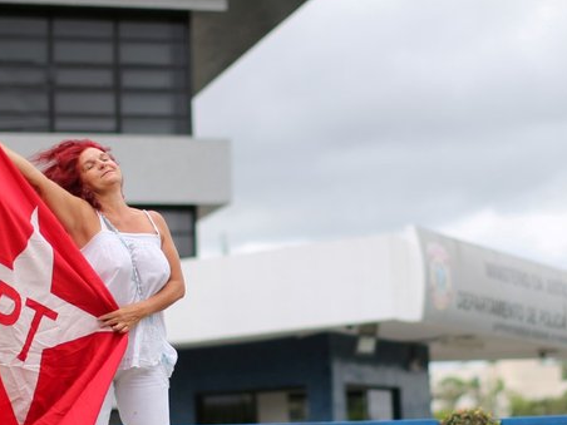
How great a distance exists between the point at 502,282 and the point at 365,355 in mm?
2487

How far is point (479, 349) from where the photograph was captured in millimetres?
25113

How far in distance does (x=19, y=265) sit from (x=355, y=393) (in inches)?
666

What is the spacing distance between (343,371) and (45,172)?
51.9 feet

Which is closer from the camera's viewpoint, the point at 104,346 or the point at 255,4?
the point at 104,346

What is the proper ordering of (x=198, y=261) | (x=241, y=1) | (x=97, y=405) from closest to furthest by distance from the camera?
(x=97, y=405) < (x=198, y=261) < (x=241, y=1)

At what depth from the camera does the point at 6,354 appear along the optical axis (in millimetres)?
6498

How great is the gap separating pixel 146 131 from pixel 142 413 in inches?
911

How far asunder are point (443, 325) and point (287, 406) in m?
3.24

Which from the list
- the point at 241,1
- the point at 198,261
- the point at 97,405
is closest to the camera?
the point at 97,405

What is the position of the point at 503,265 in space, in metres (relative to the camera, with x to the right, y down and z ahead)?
(3.46, 0.82, 22.76)

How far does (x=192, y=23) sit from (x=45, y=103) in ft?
10.9

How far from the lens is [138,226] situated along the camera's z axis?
677cm

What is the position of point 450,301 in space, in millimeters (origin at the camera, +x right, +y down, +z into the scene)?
(2368, 1259, 20549)

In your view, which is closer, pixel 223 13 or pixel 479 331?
pixel 479 331

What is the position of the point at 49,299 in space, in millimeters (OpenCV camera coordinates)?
(-1023, 381, 6486)

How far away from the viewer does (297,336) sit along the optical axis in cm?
2213

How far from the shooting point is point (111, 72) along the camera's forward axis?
95.4ft

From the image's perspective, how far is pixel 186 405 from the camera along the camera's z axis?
2331cm

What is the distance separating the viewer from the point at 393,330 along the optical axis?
21820mm

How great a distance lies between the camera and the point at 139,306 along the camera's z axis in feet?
21.2

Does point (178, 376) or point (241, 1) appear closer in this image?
point (178, 376)

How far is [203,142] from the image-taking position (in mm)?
29032
